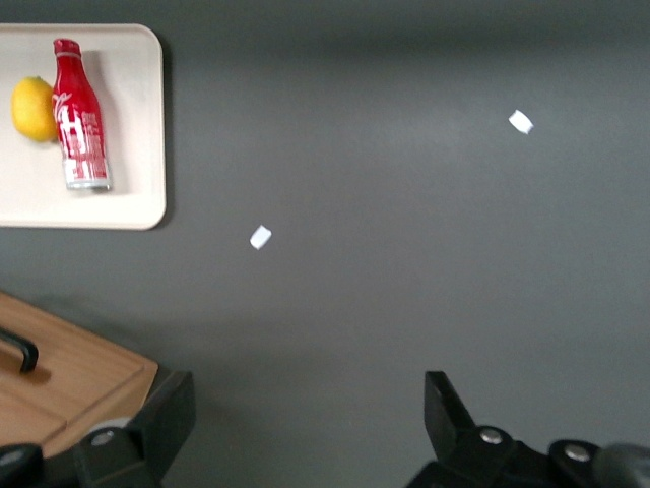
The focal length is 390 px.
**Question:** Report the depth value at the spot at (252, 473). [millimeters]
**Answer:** 564 millimeters

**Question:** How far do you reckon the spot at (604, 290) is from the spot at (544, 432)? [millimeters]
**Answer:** 216 millimeters

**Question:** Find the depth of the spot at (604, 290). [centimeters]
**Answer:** 52.8 centimeters

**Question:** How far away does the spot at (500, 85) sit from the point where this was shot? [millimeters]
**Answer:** 513 millimeters

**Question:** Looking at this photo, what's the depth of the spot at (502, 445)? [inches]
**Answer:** 3.6 inches

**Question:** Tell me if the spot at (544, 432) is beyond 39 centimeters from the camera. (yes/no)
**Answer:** Yes

